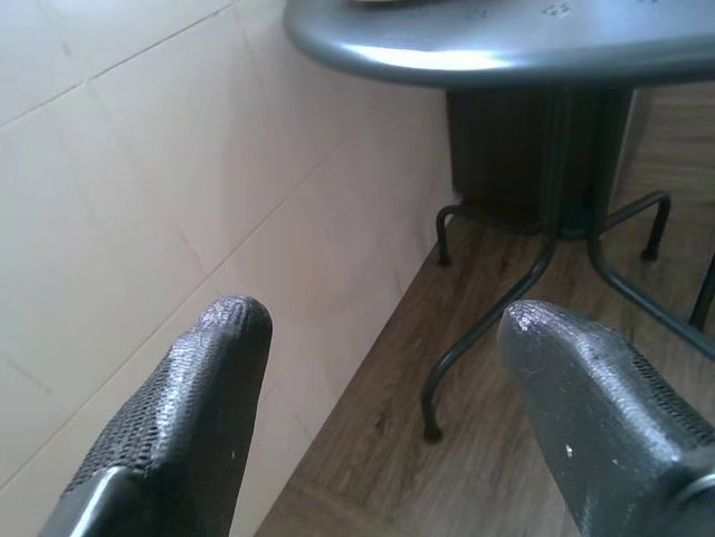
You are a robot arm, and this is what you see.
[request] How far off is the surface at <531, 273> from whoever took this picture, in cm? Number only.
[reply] 75.1
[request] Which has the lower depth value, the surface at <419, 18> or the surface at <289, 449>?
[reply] surface at <419, 18>
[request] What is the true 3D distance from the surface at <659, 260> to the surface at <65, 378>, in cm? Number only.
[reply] 109.1
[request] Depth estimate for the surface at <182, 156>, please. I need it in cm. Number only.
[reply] 48.0
